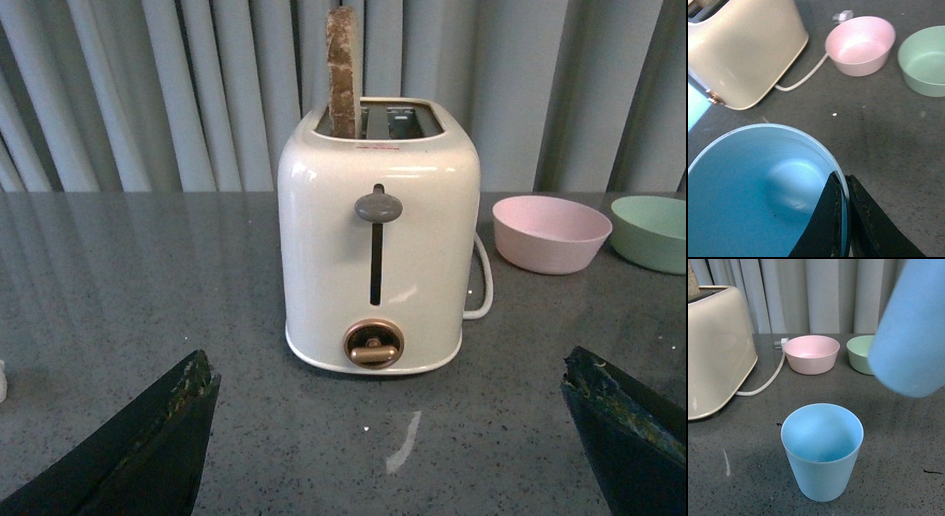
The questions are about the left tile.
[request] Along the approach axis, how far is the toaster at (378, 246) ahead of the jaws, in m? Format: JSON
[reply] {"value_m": 0.132}
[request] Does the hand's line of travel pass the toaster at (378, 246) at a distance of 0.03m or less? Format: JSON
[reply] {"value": false}
